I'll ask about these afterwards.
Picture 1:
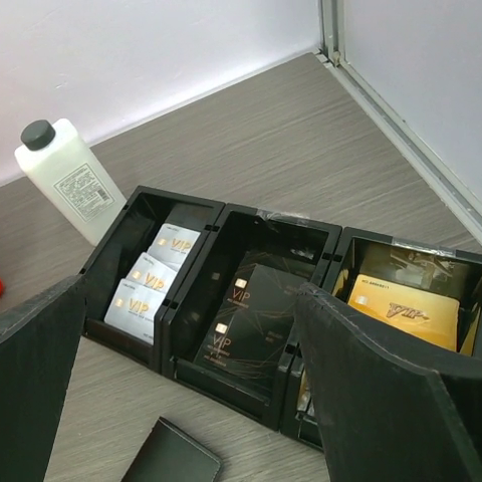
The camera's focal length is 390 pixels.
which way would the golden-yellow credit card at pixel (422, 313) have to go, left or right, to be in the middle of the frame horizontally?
left
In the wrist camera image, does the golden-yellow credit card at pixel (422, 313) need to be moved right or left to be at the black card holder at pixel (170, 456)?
left
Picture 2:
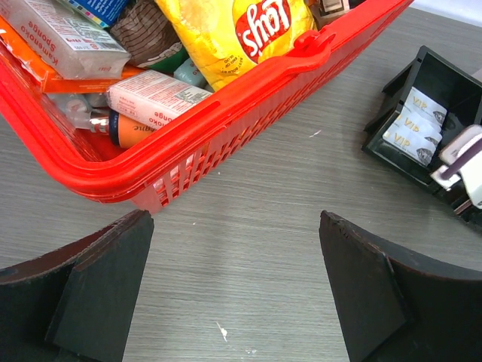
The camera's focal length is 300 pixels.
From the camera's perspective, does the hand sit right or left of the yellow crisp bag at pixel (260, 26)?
left
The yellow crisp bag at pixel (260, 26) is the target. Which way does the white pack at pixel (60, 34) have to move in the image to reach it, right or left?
right
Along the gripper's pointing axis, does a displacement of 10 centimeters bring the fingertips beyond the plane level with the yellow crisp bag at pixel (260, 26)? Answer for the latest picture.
No.
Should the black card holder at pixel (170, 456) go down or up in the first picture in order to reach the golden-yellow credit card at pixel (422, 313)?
up
